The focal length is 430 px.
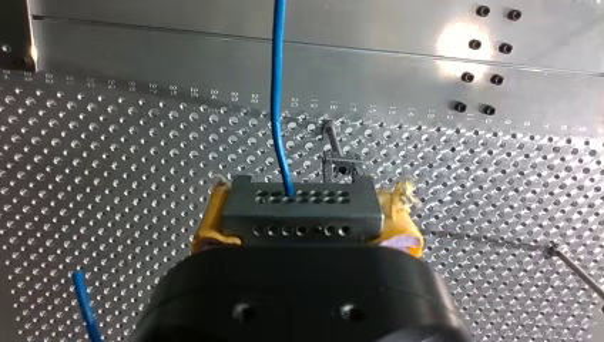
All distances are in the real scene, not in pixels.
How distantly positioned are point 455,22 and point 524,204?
0.22m

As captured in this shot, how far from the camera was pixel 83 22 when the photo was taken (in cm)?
39.9

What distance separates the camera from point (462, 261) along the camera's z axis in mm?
501

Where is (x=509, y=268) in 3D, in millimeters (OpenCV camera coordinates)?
(247, 110, 508)

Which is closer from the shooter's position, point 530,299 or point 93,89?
point 93,89

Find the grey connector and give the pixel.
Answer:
[299,198]

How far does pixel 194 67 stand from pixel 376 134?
19.5cm

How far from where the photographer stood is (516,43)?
0.41 m

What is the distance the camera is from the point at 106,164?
0.45 metres

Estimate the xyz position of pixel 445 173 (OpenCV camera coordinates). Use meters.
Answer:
(0.156, -0.003, 0.460)

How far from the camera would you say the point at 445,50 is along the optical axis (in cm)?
41.3

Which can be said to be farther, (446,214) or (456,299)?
(456,299)

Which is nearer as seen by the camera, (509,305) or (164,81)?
(164,81)

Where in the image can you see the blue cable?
(277, 107)

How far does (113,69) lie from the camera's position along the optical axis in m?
0.41

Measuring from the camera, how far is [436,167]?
1.500 ft

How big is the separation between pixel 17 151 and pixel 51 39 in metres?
0.13

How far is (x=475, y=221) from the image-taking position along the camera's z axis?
482 millimetres

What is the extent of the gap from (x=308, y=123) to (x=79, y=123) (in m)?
0.23
